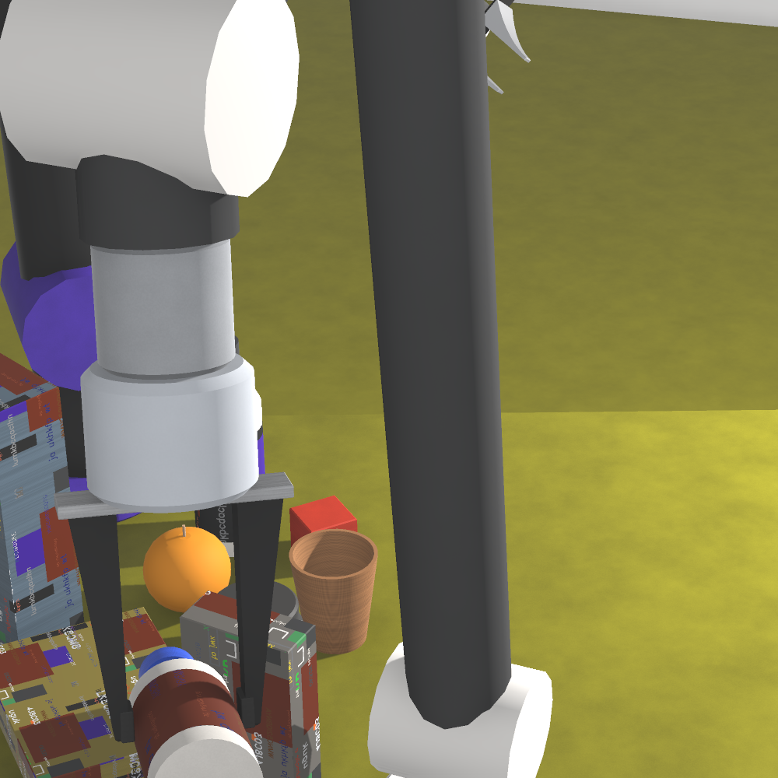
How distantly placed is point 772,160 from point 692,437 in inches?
86.61

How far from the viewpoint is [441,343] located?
3.842ft

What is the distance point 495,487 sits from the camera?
4.117ft

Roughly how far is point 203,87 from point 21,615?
2.808 feet

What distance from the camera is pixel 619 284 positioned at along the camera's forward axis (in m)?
3.567

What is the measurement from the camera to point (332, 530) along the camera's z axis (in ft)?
5.418

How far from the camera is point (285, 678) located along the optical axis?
1388 mm

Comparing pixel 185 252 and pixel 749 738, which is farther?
pixel 749 738

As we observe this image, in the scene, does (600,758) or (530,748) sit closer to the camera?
(530,748)

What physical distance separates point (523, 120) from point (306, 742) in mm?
2906

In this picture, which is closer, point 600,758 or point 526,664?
point 600,758

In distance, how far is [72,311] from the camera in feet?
5.607

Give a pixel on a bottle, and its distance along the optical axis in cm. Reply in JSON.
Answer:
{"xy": [187, 721], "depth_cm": 92.7}

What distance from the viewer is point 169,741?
3.011ft

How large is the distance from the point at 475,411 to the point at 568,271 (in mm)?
2431

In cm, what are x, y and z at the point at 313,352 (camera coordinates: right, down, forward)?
(-12.4, -5.9, 337.0)

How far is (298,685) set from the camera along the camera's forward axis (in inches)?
55.19

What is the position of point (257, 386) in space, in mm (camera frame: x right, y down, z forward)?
(-209, -4, 3277)
